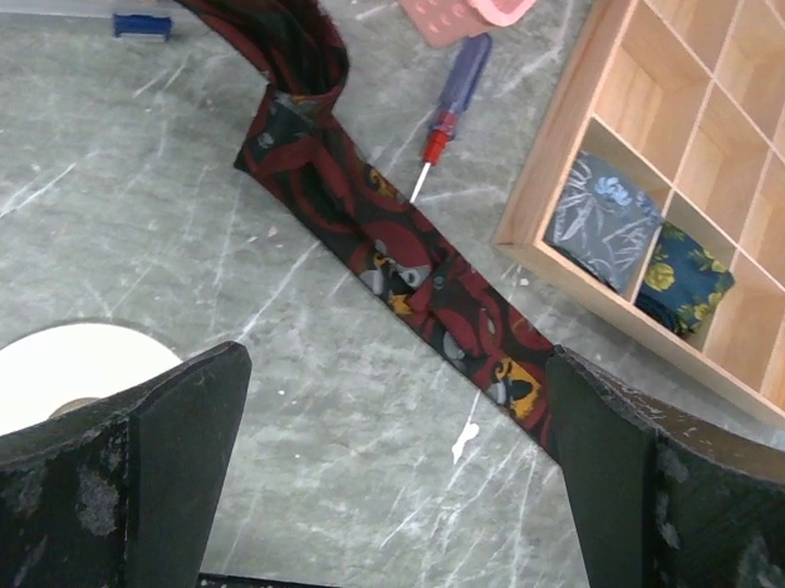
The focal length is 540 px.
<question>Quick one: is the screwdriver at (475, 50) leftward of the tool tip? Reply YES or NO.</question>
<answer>NO</answer>
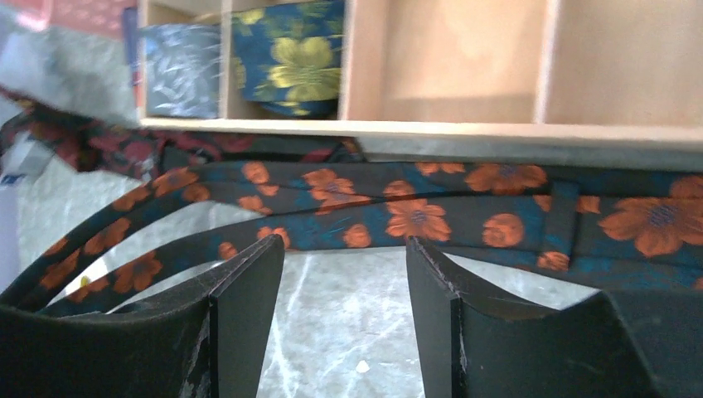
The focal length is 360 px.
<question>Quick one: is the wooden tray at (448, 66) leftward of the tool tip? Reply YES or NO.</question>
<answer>NO</answer>
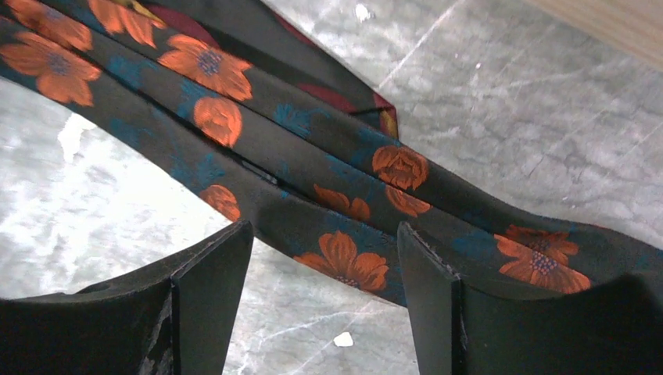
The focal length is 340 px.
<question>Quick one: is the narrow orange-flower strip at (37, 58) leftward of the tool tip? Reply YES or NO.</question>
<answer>YES</answer>
